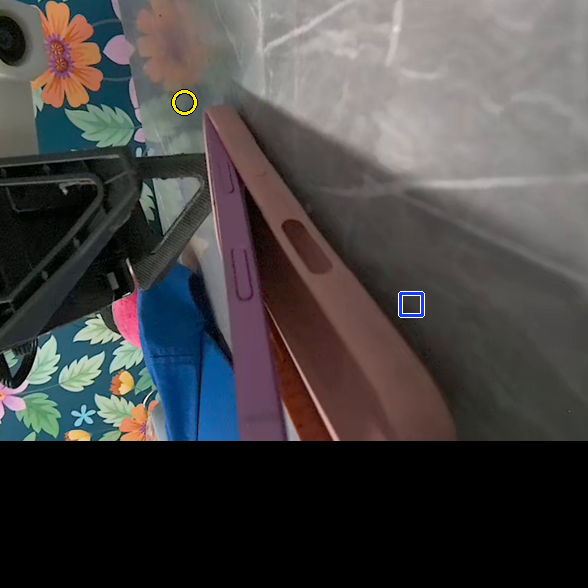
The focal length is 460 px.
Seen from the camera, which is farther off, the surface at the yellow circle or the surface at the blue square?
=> the surface at the yellow circle
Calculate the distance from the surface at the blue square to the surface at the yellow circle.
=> 20.4 cm
